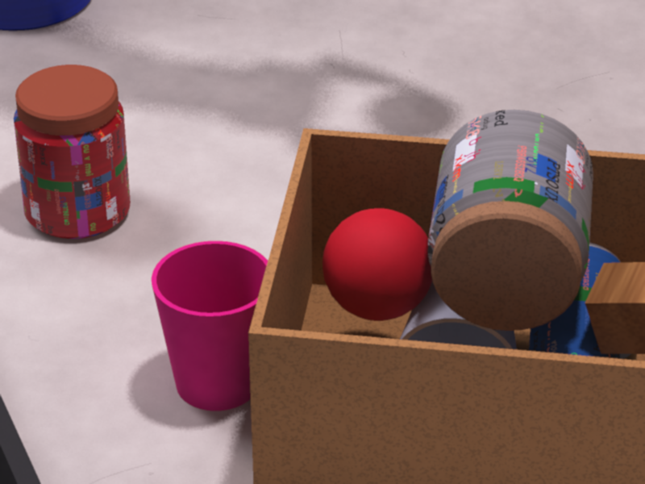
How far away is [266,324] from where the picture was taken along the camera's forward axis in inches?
43.02

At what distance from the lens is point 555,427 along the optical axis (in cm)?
107.8

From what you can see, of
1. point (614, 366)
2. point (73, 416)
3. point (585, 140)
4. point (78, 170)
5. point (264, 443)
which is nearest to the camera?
point (614, 366)

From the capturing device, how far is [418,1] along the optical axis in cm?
158.9

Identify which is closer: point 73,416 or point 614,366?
point 614,366

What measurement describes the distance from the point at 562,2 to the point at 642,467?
0.59 metres

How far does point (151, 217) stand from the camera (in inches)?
53.37

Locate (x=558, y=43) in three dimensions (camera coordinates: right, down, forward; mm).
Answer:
(182, -153, 1536)

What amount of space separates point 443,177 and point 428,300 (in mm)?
82

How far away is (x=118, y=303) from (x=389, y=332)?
6.97 inches

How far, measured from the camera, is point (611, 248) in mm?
1241

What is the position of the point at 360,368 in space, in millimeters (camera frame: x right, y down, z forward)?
(21, 68, 1072)

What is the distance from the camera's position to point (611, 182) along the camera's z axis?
3.976ft

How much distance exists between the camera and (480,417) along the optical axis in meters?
1.08

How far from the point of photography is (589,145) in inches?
56.07

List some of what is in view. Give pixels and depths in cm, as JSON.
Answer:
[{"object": "cup", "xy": [209, 338], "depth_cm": 115.3}, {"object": "ball", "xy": [377, 264], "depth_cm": 114.7}]

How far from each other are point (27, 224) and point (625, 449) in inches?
18.48

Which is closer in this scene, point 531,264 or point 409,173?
point 531,264
